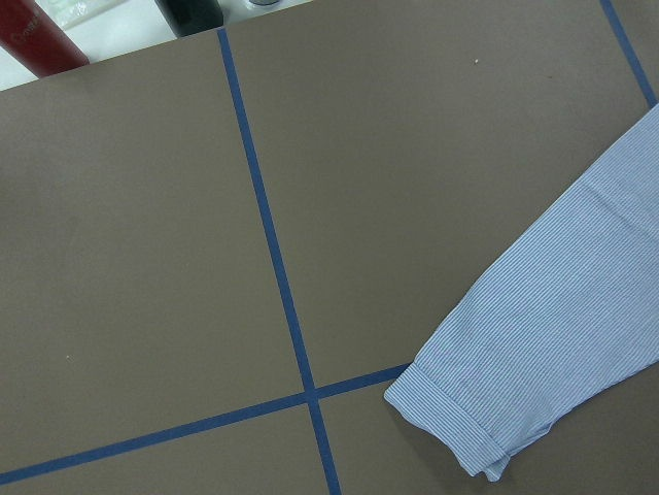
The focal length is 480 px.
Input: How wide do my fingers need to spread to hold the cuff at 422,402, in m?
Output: 0.032 metres.
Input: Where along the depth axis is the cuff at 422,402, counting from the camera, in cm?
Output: 42.2 centimetres.
